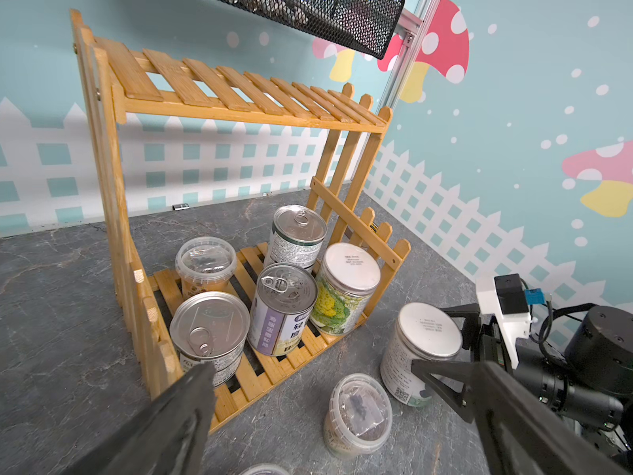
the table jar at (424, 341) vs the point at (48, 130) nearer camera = The table jar at (424, 341)
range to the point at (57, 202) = 43.8 centimetres
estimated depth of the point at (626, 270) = 48.8 centimetres
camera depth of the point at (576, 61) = 47.6 centimetres
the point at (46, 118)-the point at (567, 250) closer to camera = The point at (46, 118)
